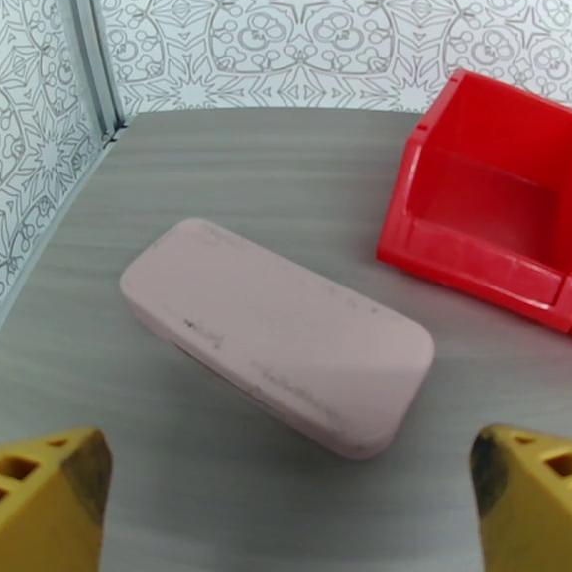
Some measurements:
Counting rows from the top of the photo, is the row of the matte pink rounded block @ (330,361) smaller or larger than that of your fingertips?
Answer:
Smaller
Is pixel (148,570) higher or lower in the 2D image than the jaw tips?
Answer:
Lower
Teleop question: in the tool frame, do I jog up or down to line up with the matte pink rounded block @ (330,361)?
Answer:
Down
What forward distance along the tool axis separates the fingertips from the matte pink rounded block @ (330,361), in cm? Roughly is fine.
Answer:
8 centimetres
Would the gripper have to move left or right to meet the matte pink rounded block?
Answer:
Right
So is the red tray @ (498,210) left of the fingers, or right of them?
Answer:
Right
